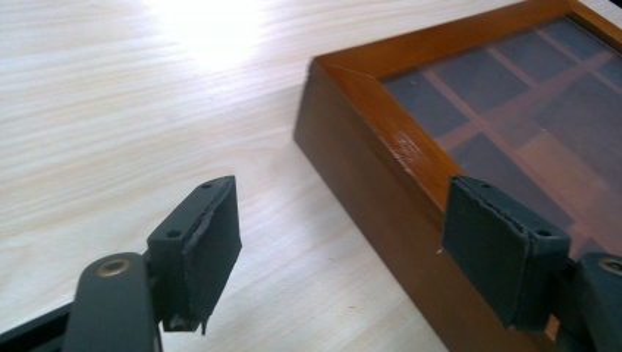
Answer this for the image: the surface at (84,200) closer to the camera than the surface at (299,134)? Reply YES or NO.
YES
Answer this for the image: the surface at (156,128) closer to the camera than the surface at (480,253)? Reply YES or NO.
NO
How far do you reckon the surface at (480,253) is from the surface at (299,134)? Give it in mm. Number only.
130
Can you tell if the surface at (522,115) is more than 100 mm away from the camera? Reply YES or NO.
YES
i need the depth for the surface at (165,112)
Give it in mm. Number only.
192
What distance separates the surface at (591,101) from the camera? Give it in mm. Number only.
198
